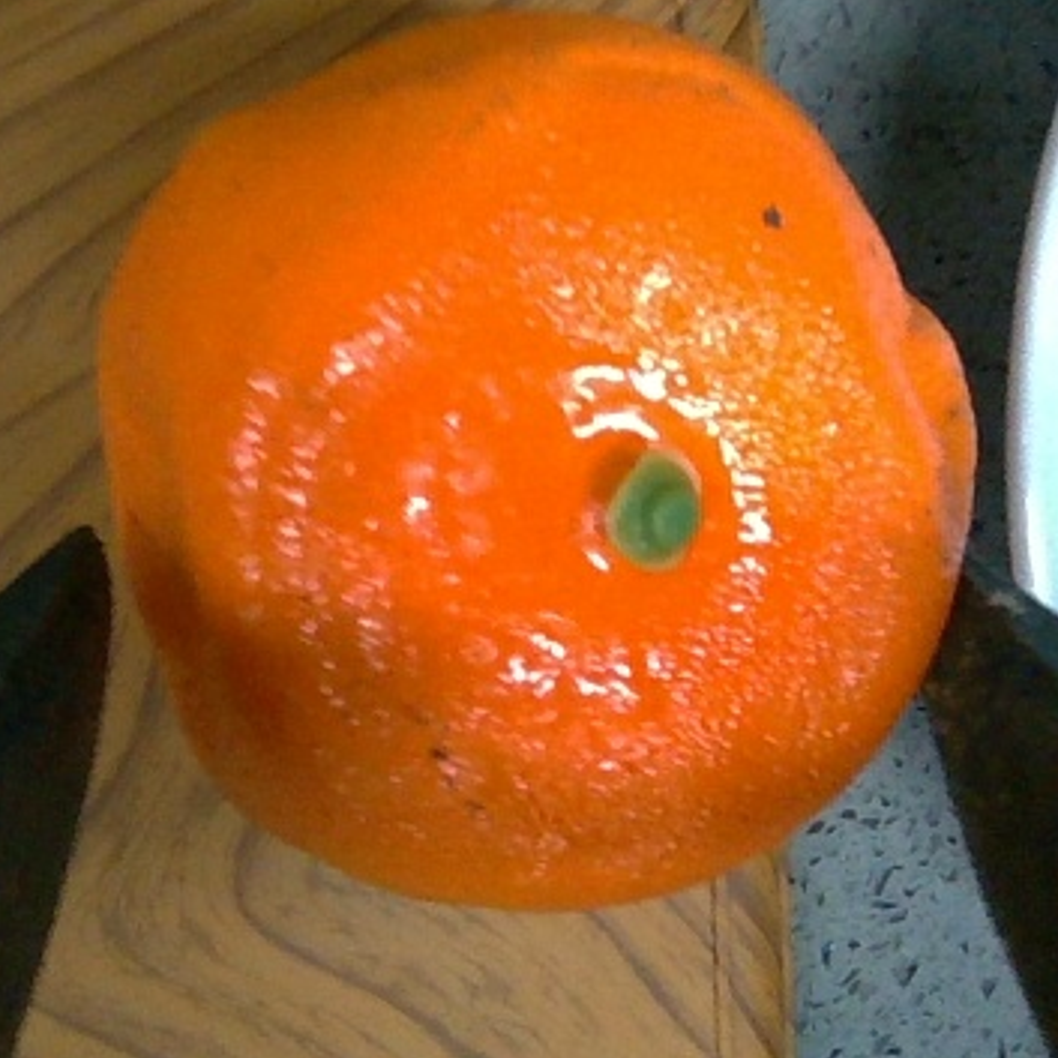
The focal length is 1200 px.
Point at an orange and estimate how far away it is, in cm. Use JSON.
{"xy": [526, 448], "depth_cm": 7.9}
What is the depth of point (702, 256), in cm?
8.0
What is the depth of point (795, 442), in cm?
8.2
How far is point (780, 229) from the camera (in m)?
0.082
